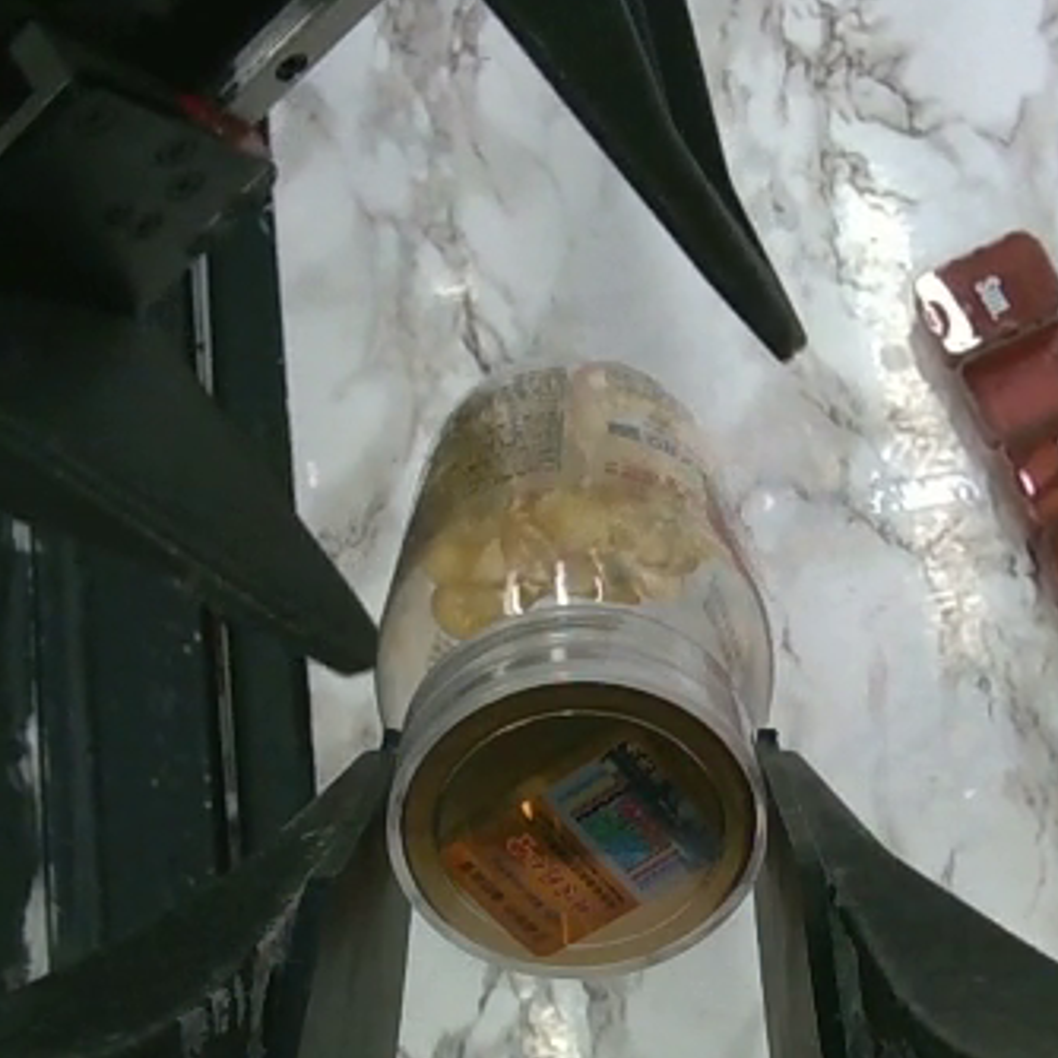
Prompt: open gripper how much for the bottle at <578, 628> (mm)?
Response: Approx. 47mm.

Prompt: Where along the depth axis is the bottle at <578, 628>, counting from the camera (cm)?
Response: Approx. 12.8cm.

